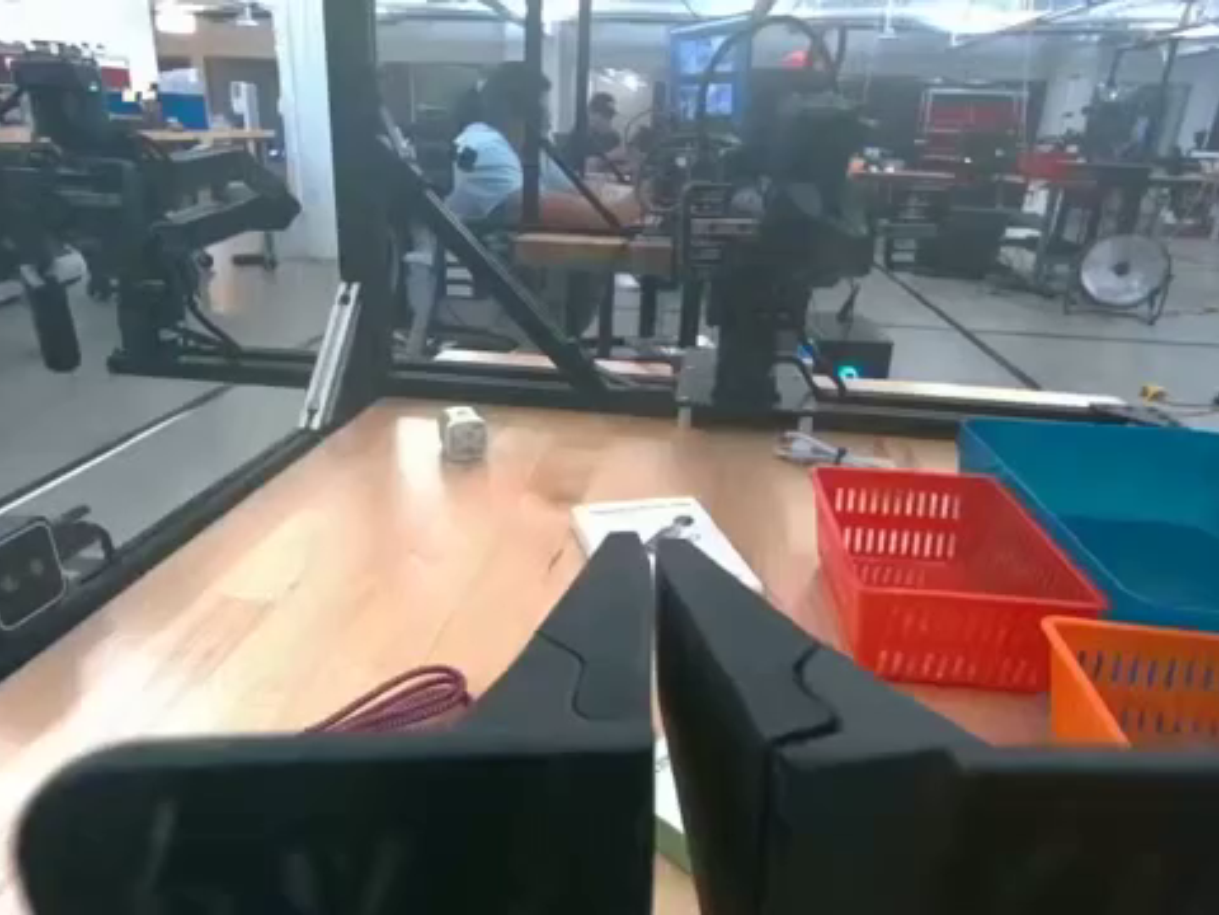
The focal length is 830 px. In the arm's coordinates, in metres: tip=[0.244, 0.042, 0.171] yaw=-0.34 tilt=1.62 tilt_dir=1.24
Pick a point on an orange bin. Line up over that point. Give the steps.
Orange bin: at (1156, 687)
Spot straight below the gripper: below the image
Error right in the image: about 0.235 m
Error up in the image: about 0.204 m
Image right, in the arm's axes = (cos(yaw), sin(yaw)) = (cos(-0.34), sin(-0.34)) = (0.943, -0.333)
Image up, in the arm's axes = (-sin(yaw), cos(yaw)) = (0.333, 0.943)
Move = error right * image right + error up * image up = 0.235 * (0.943, -0.333) + 0.204 * (0.333, 0.943) = (0.290, 0.114) m
Goal = tip + move = (0.244, 0.042) + (0.290, 0.114) = (0.534, 0.156) m
Length of the move = sqrt(0.290^2 + 0.114^2) = 0.312 m
Lined up before the move (within 0.02 m)? 0.312 >= 0.02, so no
